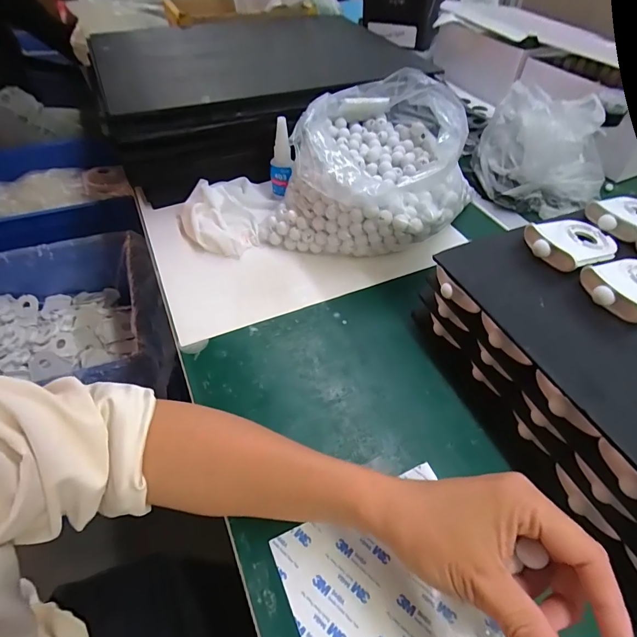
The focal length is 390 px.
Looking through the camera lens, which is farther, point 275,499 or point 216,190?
point 216,190

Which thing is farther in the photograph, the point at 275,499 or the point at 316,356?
the point at 316,356

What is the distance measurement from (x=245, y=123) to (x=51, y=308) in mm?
747

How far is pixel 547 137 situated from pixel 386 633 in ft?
1.830

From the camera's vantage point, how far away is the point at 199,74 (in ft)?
1.869

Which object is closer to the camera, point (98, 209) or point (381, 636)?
point (381, 636)

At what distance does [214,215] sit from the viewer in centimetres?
48.6

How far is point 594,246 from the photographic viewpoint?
1.198 ft

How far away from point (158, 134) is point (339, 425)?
0.408 metres

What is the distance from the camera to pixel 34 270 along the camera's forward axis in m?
0.897

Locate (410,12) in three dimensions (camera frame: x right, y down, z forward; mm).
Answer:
(216, -720, 912)

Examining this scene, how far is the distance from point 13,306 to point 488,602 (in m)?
1.058

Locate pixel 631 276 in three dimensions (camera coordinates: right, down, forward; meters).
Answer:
(0.273, -0.037, 0.337)

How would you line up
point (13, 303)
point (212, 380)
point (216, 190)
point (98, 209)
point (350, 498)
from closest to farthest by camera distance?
point (350, 498) → point (212, 380) → point (216, 190) → point (13, 303) → point (98, 209)

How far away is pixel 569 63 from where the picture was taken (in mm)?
710

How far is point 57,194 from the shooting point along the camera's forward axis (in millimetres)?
1184

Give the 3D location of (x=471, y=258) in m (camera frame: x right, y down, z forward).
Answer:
(0.141, -0.056, 0.359)

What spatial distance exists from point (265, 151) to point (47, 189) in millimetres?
983

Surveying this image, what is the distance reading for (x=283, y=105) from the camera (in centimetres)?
53.1

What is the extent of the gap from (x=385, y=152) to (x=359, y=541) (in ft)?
1.439

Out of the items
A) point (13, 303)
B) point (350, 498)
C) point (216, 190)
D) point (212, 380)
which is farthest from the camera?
point (13, 303)

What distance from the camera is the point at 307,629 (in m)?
0.246

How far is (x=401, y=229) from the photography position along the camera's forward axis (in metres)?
0.418
